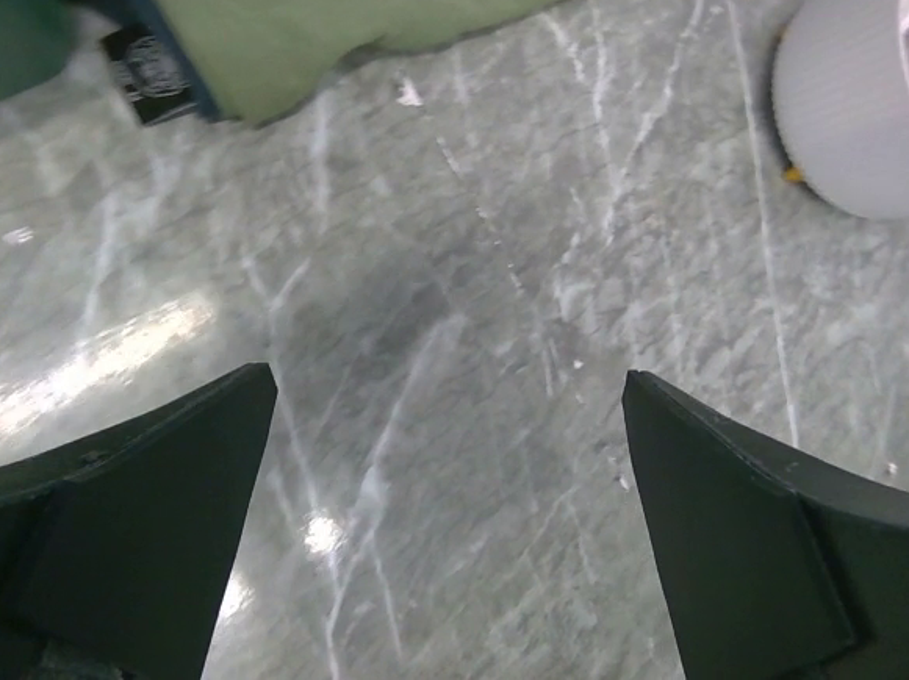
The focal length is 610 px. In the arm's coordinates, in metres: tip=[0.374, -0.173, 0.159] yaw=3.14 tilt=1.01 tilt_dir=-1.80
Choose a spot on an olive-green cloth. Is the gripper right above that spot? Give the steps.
Olive-green cloth: at (266, 7)
Spot straight below the gripper: (356, 372)
Offset right in the image ≈ -0.047 m
Offset up in the image ≈ 0.156 m
Image right, in the arm's axes = (cos(yaw), sin(yaw)) = (cos(3.14), sin(3.14)) = (-1.000, 0.002)
Image up, in the arm's axes = (-sin(yaw), cos(yaw)) = (-0.002, -1.000)
Move = offset right * image right + offset up * image up = -0.047 * (-1.000, 0.002) + 0.156 * (-0.002, -1.000) = (0.047, -0.156) m
New position = tip + move = (0.374, -0.173) + (0.047, -0.156) = (0.421, -0.329) m
Distance to move = sqrt(0.047^2 + (-0.156)^2) = 0.163 m
Lined up (within 0.02 m)? 0.163 >= 0.02, so no
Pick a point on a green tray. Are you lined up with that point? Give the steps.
Green tray: at (24, 32)
Spot straight below the gripper: (356, 372)
Offset right in the image ≈ -0.123 m
Offset up in the image ≈ 0.114 m
Image right, in the arm's axes = (cos(yaw), sin(yaw)) = (cos(3.14), sin(3.14)) = (-1.000, 0.002)
Image up, in the arm's axes = (-sin(yaw), cos(yaw)) = (-0.002, -1.000)
Move = offset right * image right + offset up * image up = -0.123 * (-1.000, 0.002) + 0.114 * (-0.002, -1.000) = (0.123, -0.114) m
New position = tip + move = (0.374, -0.173) + (0.123, -0.114) = (0.497, -0.287) m
Distance to move = sqrt(0.123^2 + (-0.114)^2) = 0.168 m
Lined up (within 0.02 m)? 0.168 >= 0.02, so no
